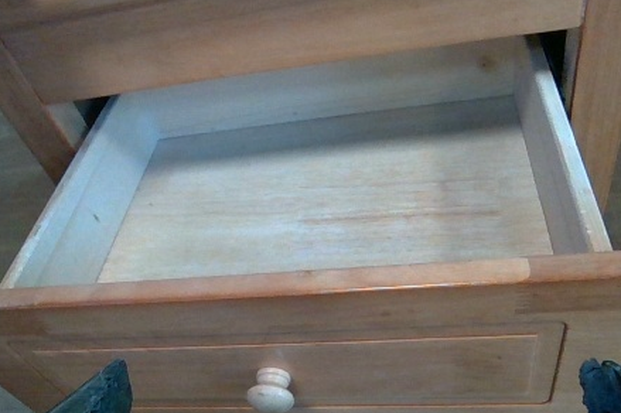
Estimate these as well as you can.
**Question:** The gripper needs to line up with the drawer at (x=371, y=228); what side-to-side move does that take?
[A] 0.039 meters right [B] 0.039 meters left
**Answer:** A

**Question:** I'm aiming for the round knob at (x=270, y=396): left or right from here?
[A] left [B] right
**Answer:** A

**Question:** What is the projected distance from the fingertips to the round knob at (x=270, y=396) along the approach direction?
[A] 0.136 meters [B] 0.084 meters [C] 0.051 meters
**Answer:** A

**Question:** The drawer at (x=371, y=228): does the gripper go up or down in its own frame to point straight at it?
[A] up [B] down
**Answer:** B

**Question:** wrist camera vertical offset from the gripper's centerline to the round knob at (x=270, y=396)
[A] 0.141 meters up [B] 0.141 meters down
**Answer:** B

